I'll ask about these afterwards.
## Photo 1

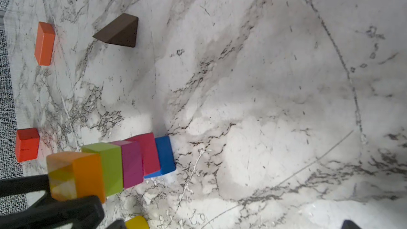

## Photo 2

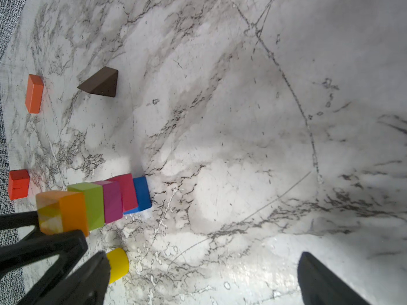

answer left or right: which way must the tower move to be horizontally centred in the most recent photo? Right
